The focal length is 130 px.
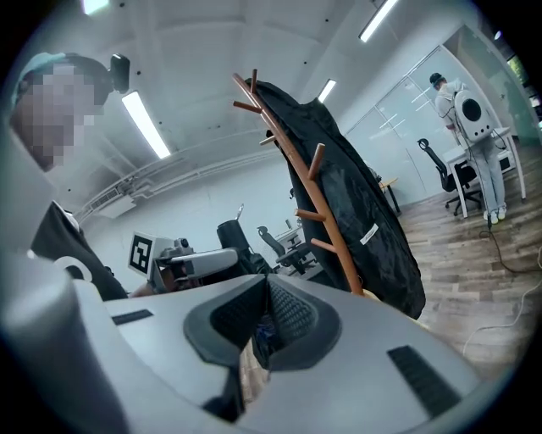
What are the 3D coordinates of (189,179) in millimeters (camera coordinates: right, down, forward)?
(-1860, -797, 2572)

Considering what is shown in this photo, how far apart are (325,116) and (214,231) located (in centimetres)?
294.6

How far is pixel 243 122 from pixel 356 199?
3700mm

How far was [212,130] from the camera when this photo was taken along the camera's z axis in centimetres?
266.7

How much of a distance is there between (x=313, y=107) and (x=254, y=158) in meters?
3.133

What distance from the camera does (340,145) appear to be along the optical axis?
292 millimetres

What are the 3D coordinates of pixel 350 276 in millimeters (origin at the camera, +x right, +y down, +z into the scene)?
(225, 177, 308)

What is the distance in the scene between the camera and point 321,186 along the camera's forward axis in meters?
0.325

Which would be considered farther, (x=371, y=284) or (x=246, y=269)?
(x=371, y=284)

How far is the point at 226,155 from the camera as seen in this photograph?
306.0 cm

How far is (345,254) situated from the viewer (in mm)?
308

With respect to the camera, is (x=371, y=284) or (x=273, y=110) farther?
(x=273, y=110)

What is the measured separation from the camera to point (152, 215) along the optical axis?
2.414 m

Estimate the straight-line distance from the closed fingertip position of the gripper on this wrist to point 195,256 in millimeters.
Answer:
104

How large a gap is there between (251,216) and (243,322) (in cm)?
302.2

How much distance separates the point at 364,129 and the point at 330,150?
3.791 meters

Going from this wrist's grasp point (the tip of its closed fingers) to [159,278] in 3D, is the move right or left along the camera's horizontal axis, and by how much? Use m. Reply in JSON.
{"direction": "left", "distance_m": 0.144}

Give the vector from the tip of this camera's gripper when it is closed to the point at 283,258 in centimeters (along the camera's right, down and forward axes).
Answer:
(12.9, 39.3, 112.6)

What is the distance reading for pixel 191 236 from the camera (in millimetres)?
2611

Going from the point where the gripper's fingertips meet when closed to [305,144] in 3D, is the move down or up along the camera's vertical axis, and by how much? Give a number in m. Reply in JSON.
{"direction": "up", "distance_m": 0.259}

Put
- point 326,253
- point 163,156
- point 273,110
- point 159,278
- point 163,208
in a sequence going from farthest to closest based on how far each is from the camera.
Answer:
point 163,208
point 163,156
point 326,253
point 273,110
point 159,278

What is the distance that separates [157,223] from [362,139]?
5.583m

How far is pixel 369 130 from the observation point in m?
2.422

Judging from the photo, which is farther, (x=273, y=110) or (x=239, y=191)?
(x=239, y=191)

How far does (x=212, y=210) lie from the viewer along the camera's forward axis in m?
2.854

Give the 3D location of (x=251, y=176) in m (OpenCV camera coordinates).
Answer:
(-0.504, -0.993, 3.281)

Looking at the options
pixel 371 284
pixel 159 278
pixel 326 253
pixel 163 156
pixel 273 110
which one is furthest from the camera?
pixel 163 156
